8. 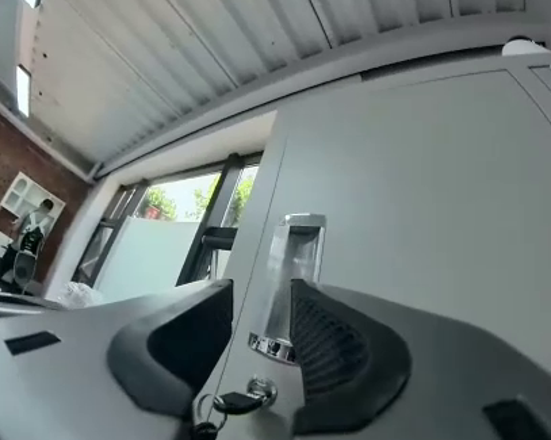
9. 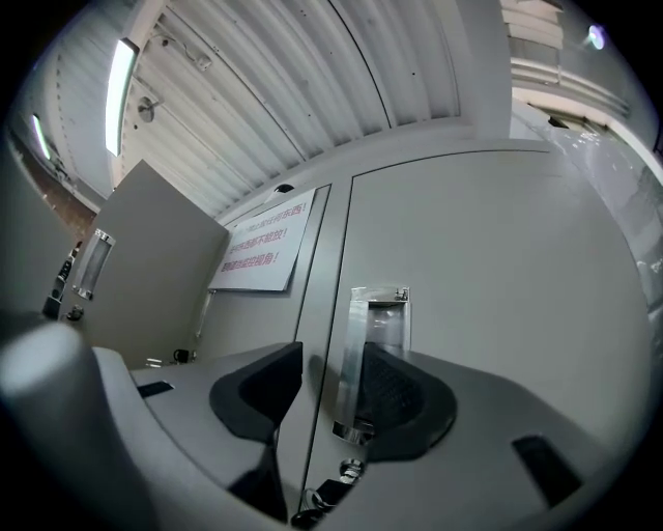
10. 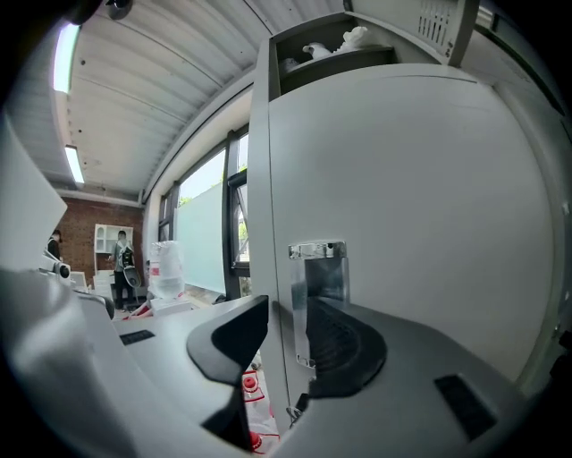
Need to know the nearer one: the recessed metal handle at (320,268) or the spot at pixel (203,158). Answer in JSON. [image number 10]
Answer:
{"result": "recessed metal handle at (320,268)"}
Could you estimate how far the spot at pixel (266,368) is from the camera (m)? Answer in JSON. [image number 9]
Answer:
{"result_m": 0.062}
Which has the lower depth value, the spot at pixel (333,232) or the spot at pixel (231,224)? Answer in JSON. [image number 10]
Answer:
{"result": "spot at pixel (333,232)"}
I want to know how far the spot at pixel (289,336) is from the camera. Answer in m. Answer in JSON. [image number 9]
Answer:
{"result_m": 0.123}
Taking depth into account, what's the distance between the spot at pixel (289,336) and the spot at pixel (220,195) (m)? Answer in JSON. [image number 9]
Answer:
{"result_m": 2.257}
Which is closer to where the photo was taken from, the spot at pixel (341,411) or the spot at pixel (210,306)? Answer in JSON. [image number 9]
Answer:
{"result": "spot at pixel (341,411)"}
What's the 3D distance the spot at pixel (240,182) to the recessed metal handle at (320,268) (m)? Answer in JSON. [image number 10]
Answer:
{"result_m": 1.277}
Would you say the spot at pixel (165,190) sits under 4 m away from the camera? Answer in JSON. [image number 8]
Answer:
{"result": true}
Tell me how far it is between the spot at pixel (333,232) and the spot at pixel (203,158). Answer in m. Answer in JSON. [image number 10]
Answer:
{"result_m": 2.283}
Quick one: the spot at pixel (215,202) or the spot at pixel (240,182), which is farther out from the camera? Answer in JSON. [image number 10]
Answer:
{"result": "spot at pixel (215,202)"}
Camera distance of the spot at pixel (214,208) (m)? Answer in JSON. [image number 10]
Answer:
{"result_m": 1.445}
